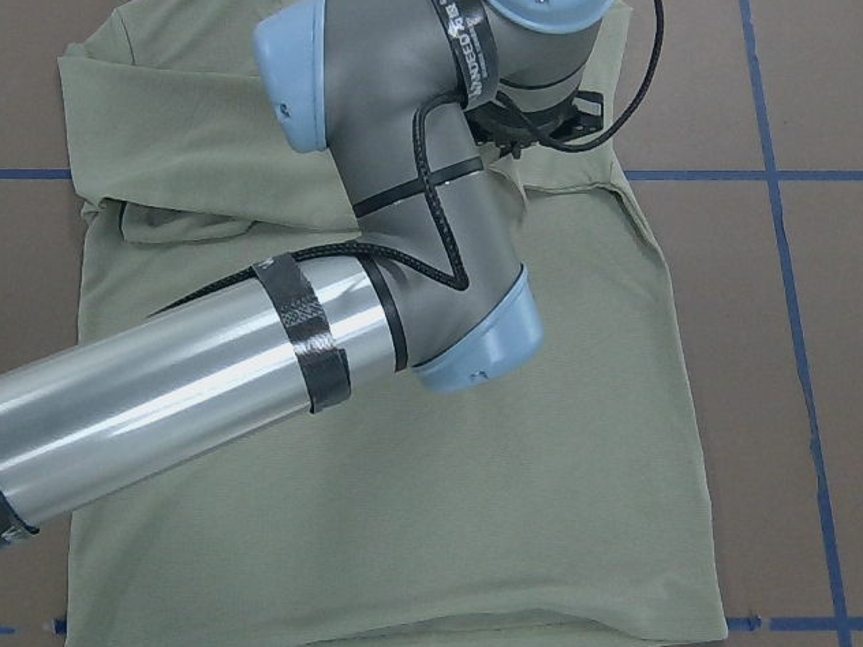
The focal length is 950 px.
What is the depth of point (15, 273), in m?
0.860
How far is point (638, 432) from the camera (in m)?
0.815
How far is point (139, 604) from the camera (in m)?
0.759
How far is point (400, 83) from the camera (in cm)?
48.5
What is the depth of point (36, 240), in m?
0.872
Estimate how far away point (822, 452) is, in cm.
81.3
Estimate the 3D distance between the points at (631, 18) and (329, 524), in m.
0.580
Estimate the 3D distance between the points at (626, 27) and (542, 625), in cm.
57.7
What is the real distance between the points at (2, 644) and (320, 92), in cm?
53.3
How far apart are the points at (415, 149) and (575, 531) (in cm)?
42.9
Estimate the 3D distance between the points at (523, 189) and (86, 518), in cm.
47.9
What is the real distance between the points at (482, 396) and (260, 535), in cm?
22.0
